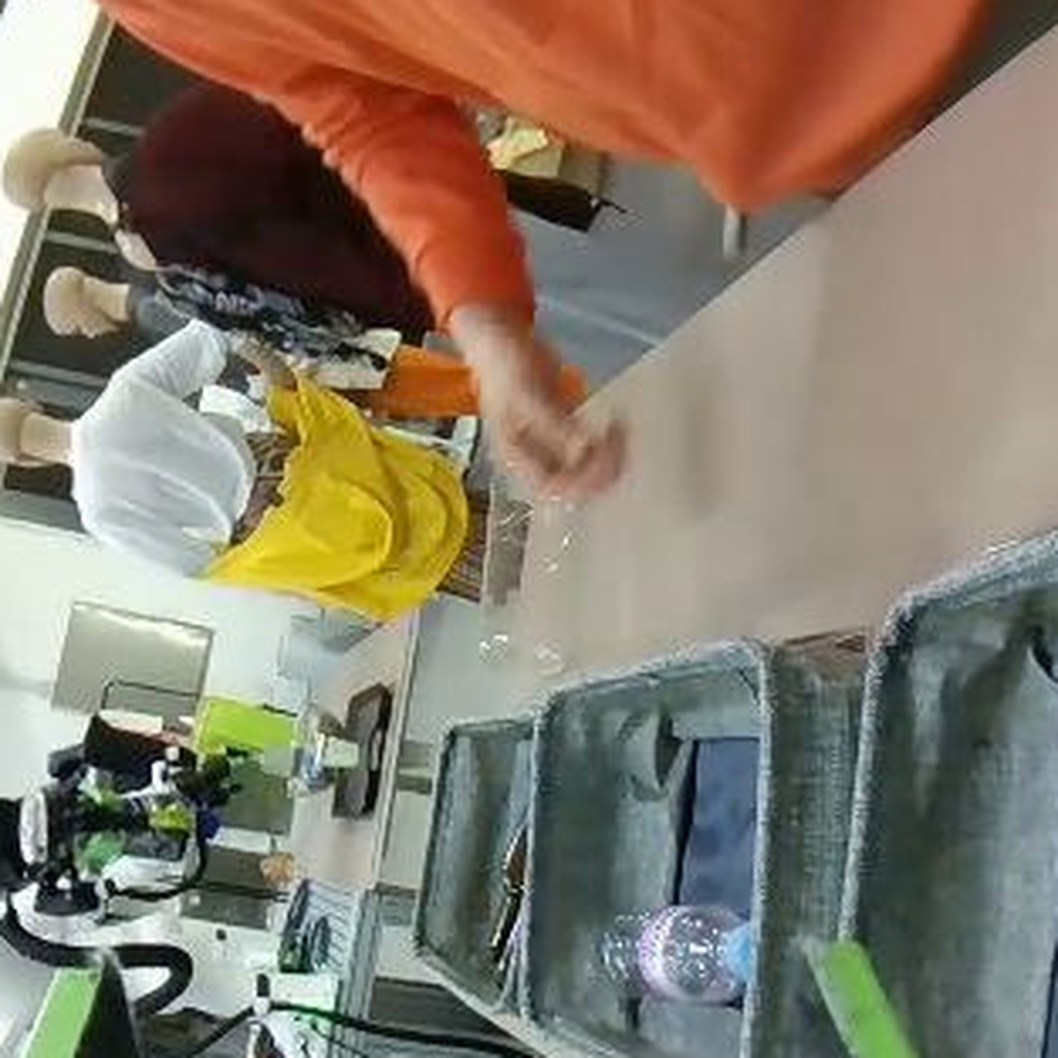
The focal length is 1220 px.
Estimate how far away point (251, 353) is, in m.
2.673
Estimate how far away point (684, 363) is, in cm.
94.0
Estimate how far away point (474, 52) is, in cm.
67.8
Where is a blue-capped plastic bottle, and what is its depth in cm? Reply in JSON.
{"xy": [684, 954], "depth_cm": 64.1}
